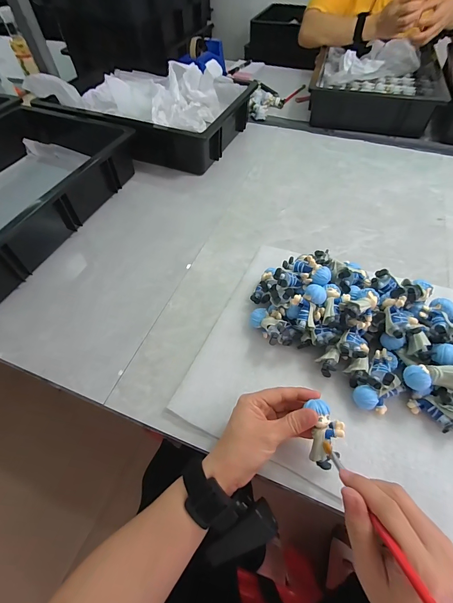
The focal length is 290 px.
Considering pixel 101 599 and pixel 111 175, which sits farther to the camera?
pixel 111 175

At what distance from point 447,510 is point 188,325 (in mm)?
351

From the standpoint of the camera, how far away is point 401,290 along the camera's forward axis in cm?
35.4

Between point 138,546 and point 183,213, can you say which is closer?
point 138,546

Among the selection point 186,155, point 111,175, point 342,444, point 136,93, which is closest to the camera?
point 342,444

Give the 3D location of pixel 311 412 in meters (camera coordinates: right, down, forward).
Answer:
(0.082, 0.107, 0.281)

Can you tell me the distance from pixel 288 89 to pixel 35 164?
743 millimetres

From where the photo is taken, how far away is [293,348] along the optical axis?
0.395 meters

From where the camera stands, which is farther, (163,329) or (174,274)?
(174,274)

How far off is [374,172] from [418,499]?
1.982 feet

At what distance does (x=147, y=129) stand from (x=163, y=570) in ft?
2.250

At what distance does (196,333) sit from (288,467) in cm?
20.0

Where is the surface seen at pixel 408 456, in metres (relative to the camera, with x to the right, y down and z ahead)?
(0.198, 0.168, 0.317)

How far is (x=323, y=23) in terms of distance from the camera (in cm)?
84.0

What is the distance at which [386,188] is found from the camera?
23.83 inches

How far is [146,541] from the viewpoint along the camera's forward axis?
0.840ft

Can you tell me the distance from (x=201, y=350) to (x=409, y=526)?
0.882ft

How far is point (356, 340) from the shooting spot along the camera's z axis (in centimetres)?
35.3

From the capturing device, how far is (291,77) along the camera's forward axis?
94.1 centimetres

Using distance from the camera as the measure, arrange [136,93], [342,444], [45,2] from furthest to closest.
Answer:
[45,2]
[136,93]
[342,444]

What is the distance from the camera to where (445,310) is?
0.358 metres

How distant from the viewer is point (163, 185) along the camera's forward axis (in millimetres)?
635

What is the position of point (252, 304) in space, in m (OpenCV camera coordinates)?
(0.039, 0.004, 0.435)
